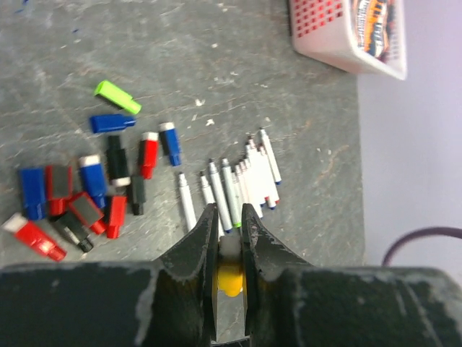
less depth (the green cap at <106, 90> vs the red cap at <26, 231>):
the red cap
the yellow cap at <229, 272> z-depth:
13.3cm
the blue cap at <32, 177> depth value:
17.8cm
